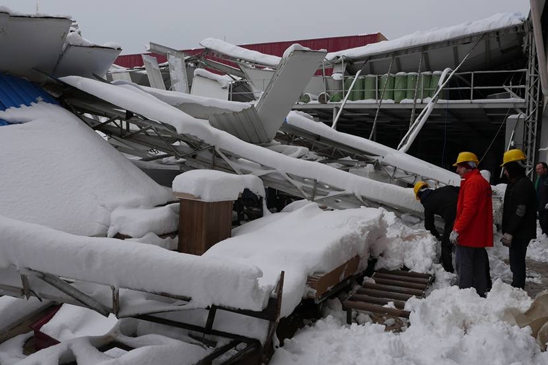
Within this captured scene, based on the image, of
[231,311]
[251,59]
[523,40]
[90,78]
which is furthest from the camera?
[251,59]

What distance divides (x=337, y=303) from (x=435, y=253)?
1.63m

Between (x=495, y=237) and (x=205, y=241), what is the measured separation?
515cm

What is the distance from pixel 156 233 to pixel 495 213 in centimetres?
567

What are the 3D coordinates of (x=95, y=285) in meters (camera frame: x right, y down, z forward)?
(-1.31, 0.76, 3.34)

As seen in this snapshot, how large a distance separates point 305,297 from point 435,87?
11.6m

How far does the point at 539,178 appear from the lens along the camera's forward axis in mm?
7828

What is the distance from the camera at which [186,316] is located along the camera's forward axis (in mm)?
3275

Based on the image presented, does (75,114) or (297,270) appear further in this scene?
(75,114)

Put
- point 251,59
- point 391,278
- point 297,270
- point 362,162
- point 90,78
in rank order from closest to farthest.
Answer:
1. point 297,270
2. point 391,278
3. point 90,78
4. point 362,162
5. point 251,59

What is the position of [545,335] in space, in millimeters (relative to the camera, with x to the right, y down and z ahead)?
(1979, 1120, 3218)

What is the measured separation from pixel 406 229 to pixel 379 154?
3928 mm

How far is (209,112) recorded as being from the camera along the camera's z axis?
9146 millimetres

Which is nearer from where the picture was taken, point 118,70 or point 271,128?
point 271,128

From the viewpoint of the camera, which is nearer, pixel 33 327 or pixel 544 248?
pixel 33 327

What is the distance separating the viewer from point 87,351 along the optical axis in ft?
10.0

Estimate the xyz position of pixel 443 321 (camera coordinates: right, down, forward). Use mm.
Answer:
(1337, 1096, 3494)

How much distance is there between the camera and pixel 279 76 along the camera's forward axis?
26.8ft

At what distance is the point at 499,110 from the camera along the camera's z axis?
42.7 ft

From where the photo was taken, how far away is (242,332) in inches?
126

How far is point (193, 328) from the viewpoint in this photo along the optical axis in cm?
323

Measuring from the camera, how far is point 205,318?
3.24 m

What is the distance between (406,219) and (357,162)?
11.3 ft
